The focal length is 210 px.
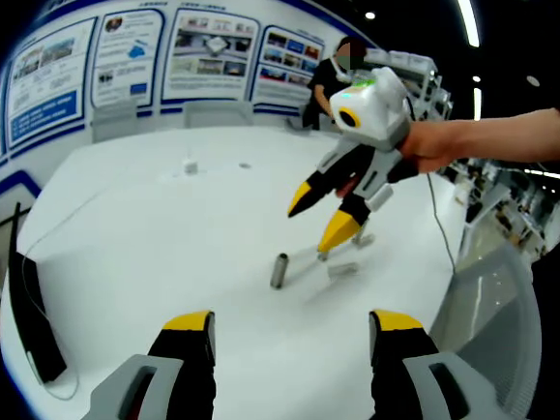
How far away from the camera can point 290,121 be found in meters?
1.164

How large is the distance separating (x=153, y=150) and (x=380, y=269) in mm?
773

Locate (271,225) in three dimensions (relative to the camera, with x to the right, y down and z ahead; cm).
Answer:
(-1.6, 2.9, 37.7)

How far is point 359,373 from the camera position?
166mm

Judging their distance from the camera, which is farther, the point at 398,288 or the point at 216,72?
the point at 216,72

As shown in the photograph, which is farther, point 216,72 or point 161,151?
point 216,72

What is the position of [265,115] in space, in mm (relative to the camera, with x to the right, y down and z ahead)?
(-191, -1196, 2409)

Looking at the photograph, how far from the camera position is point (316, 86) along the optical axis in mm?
1342

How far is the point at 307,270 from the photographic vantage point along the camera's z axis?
0.976ft

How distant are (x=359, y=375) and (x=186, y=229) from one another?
33.3 centimetres

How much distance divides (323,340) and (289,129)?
1140 mm

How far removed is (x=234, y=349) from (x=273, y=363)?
0.144 feet

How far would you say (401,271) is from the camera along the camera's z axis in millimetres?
322

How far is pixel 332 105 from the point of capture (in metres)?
0.196

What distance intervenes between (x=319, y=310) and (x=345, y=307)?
39 millimetres

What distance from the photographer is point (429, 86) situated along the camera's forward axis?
6.018 ft

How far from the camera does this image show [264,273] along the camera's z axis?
0.281m

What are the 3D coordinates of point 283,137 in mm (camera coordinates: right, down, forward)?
(18, -379, 1035)

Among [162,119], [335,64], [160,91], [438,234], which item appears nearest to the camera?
[438,234]

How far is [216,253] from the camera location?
29.6cm

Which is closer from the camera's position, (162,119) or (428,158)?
(428,158)

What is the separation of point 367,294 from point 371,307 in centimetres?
2.3

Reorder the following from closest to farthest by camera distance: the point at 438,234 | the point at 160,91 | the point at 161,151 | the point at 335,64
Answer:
the point at 438,234, the point at 161,151, the point at 335,64, the point at 160,91
